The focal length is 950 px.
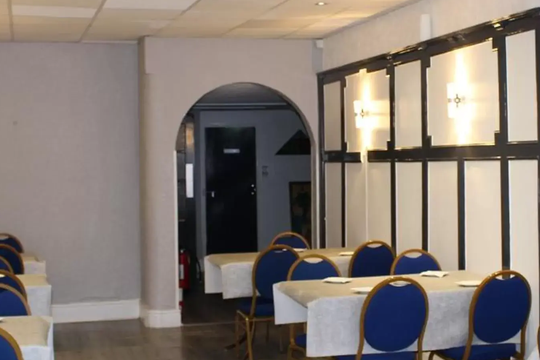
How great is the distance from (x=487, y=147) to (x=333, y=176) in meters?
3.37

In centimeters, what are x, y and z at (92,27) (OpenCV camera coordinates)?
(-166, -144, 904)

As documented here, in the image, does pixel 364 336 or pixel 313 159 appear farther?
pixel 313 159

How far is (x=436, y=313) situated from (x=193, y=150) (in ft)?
27.2

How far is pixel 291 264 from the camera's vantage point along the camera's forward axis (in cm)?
787

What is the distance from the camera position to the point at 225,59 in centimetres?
993

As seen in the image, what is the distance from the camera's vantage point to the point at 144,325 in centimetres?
1003

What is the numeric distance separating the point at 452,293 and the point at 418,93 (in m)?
2.30

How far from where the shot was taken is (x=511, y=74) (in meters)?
6.14

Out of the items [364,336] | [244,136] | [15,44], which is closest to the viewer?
[364,336]

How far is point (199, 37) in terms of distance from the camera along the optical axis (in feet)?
32.1

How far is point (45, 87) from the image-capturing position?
10285 mm

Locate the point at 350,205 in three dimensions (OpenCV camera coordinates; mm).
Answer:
(797, 255, 9286)

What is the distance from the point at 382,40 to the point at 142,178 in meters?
3.25

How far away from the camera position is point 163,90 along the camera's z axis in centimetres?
980

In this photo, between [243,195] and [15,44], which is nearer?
[15,44]

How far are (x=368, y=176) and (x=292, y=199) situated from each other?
5205mm

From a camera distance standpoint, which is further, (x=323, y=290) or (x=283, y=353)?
(x=283, y=353)

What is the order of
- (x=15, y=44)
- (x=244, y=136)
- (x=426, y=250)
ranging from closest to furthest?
(x=426, y=250)
(x=15, y=44)
(x=244, y=136)

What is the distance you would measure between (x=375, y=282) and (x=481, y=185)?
1082 millimetres

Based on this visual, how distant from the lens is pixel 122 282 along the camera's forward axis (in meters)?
10.5

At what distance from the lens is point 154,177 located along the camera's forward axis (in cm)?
983

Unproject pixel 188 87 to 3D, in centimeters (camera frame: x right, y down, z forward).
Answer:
(-84, -95, 986)
